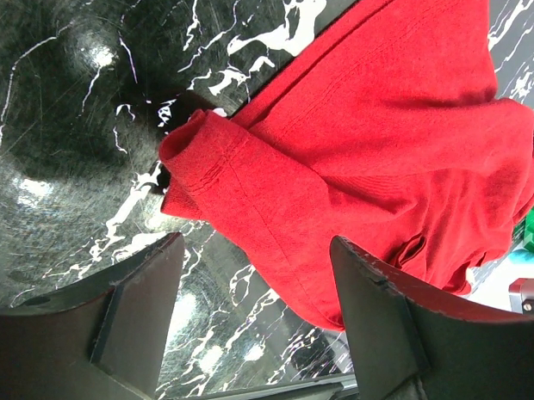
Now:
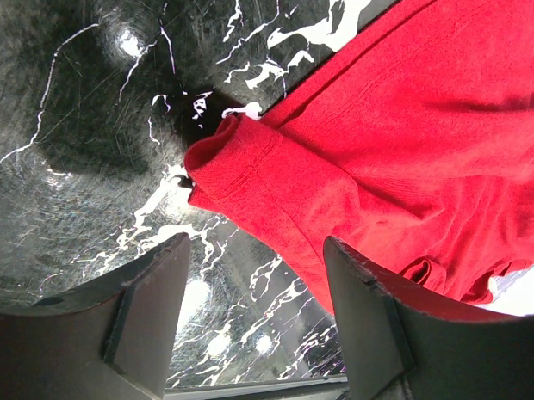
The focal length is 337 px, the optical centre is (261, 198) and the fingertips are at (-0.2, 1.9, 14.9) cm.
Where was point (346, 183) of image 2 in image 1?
[316, 182]
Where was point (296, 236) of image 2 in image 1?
[267, 237]
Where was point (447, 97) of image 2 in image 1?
[406, 95]
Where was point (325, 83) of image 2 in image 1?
[287, 86]
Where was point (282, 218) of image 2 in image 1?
[253, 216]
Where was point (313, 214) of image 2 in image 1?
[284, 213]
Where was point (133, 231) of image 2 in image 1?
[105, 242]
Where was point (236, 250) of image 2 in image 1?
[213, 255]
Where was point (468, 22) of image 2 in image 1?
[418, 25]
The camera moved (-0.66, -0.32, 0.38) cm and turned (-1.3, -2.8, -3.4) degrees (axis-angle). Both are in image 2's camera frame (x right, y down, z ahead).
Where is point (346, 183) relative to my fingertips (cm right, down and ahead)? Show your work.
In image 1: (316, 182)
Lens distortion: small
Corrected for the turn = (316, 182) rotated by (1.3, 2.8, 3.4) degrees = (334, 178)
Shift in x = 334 − 346 = -12 px
Pixels from centre = 334 − 261 = 73 px
Depth = (focal length × move right − pixels from centre × move ahead) ÷ shift = (337 × (-0.66) − 73 × 0.38) ÷ (-12) = (-222.42 − 27.74) ÷ (-12) = -250.16 ÷ (-12) = 20.8 cm
Right of the camera = (x − centre x) × depth ÷ focal length = (346 − 261) × 20.8 ÷ 337 = 5.2 cm
Down from the camera = (y − centre y) × depth ÷ focal length = (183 − 198) × 20.8 ÷ 337 = -0.9 cm
Offset = (right, down, depth) − fingertips = (5.2, -0.9, 20.8) − (-0.2, 1.9, 14.9) = (5.4, -2.8, 5.9) cm
If I closed now, would that point be between the fingertips? no
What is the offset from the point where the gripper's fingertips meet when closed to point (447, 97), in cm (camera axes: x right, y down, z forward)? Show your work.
In image 1: (406, 95)
Lens distortion: small
Corrected for the turn = (406, 95) rotated by (1.3, 2.8, 3.4) degrees = (433, 94)
Shift in x = 433 − 447 = -14 px
Pixels from centre = 433 − 261 = 172 px
Depth = (focal length × move right − pixels from centre × move ahead) ÷ shift = (337 × (-0.66) − 172 × 0.38) ÷ (-14) = (-222.42 − 65.36) ÷ (-14) = -287.78 ÷ (-14) = 20.6 cm
Right of the camera ≈ 11.6 cm
Down from the camera ≈ -6.2 cm
Offset = (right, down, depth) − fingertips = (11.6, -6.2, 20.6) − (-0.2, 1.9, 14.9) = (11.8, -8.1, 5.7) cm
If I closed now, would that point be between the fingertips? no
